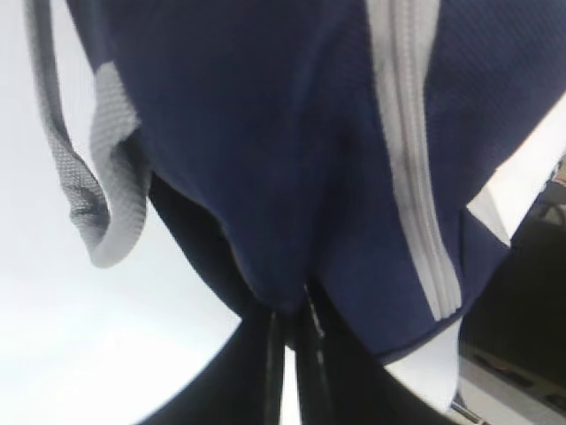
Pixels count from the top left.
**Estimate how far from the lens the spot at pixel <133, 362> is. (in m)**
Close to 0.340 m.

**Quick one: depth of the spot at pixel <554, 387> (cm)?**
Approximately 62.4 cm.

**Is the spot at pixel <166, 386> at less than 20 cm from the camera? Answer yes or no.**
no

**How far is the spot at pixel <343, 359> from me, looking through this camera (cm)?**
About 7.9 cm.

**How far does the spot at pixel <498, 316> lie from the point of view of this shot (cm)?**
Estimated at 73.2 cm.

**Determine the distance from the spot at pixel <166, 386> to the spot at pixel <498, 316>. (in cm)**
Somewhere around 59.6 cm.

